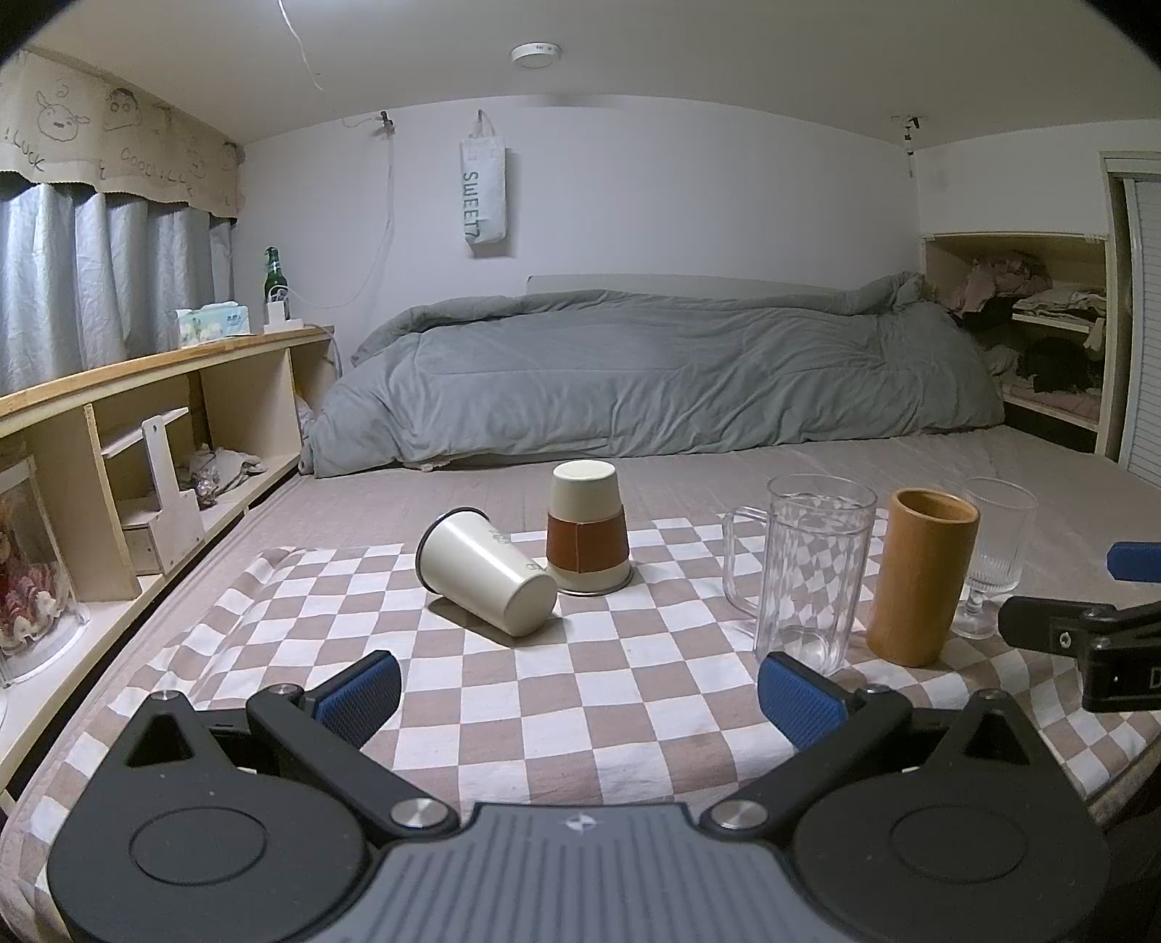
Is the width of the white cup seen at [465, 561] too great for fingers that open to 9 centimeters?

no

Given that the white cup seen at [465, 561] won't move, must the tan cup seen at [933, 528] go left or right to reach it?

left

The checkered cloth seen at [630, 698] stays where it is. Does the tan cup seen at [933, 528] need to be moved left or right to reach it?

left

which way does the checkered cloth seen at [630, 698] move in the image to get to the tan cup seen at [933, 528], up or down?

up

